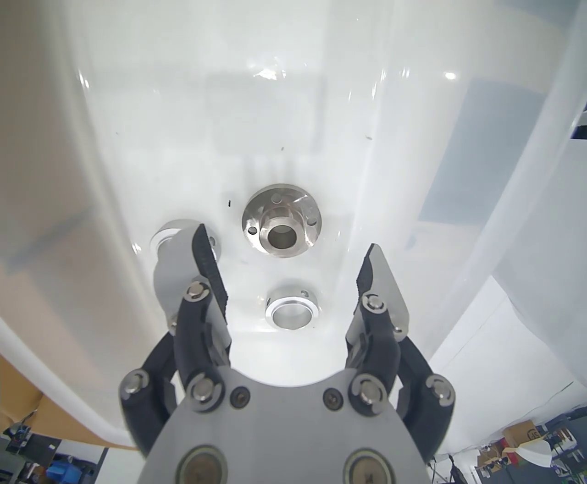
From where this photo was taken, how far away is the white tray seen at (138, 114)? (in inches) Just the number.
5

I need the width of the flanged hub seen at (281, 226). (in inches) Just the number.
2

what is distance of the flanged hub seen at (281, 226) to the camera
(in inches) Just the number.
6

